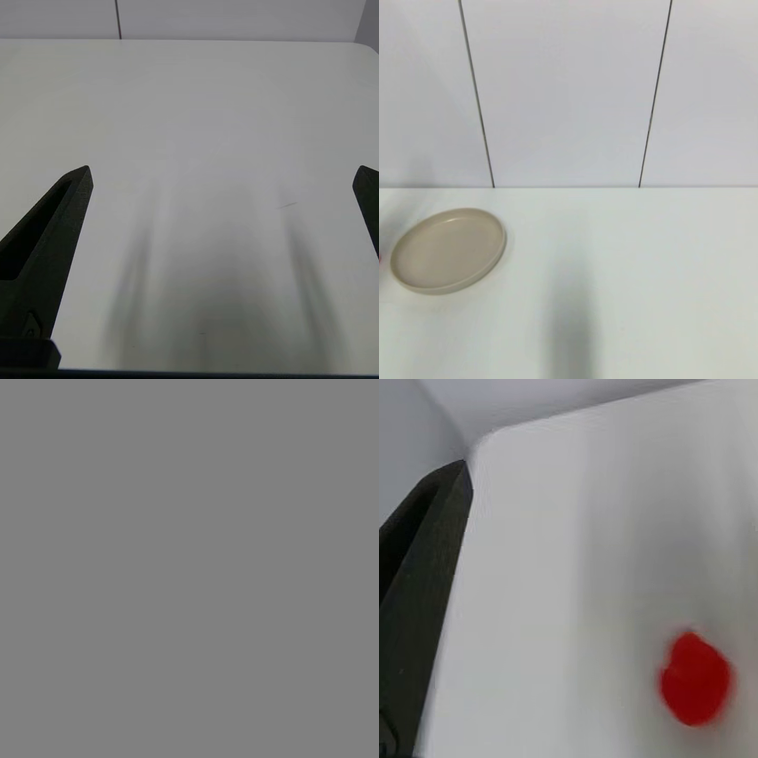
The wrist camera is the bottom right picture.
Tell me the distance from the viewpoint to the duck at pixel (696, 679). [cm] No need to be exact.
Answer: 34 cm.
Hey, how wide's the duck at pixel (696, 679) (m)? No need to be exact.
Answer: 0.05 m.
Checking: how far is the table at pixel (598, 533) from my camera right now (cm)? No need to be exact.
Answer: 45 cm.
